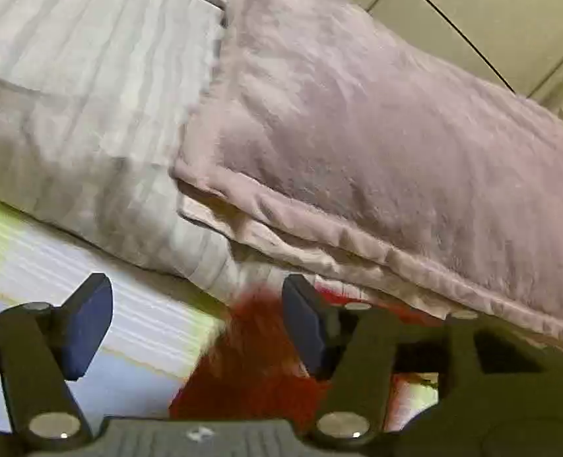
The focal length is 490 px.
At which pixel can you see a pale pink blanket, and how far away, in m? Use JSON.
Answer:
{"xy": [374, 140], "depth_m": 0.414}

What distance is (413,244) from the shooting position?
1.429 feet

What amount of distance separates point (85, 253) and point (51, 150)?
0.280ft

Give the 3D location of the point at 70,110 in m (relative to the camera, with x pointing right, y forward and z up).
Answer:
(-0.138, 0.296, 0.077)

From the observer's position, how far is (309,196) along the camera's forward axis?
15.14 inches

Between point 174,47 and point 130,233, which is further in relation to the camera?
point 174,47

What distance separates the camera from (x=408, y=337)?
9.7 cm

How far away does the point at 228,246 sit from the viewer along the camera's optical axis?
368 mm

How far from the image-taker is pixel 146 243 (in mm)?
336

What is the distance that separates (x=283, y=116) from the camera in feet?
1.238

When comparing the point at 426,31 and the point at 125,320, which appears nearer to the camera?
the point at 125,320

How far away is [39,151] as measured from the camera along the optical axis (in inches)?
11.14

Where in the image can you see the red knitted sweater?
(242,380)

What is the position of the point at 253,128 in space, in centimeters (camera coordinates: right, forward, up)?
(-2.1, 36.7, 7.5)

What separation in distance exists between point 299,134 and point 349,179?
5.5 cm

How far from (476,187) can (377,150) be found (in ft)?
0.451

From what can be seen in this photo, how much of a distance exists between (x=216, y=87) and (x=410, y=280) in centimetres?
24.3

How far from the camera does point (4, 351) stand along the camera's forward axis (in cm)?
7.8

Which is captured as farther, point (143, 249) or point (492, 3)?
point (492, 3)
